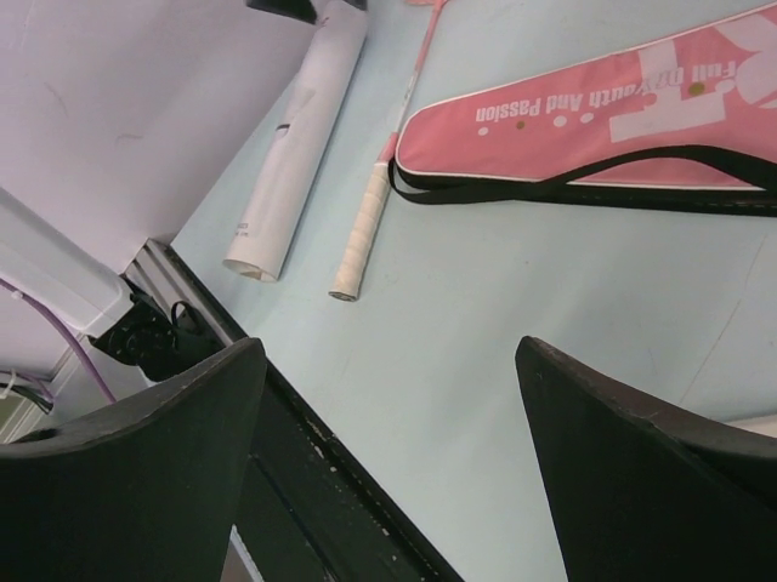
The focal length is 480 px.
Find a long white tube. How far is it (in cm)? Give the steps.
Pixel: (271, 217)
Opposite edges: (276, 131), (323, 150)
Apparent size = √((323 − 276)² + (150 − 131)²) = 51 px
Actual size ≈ 6.1 cm
Depth = focal length × actual size ÷ apparent size = 480 × 6.1 ÷ 51 = 57.4 cm
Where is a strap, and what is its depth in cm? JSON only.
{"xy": [748, 169], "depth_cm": 34.1}
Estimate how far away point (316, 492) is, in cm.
44.1
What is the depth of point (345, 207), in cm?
56.9
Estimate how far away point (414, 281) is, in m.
0.48
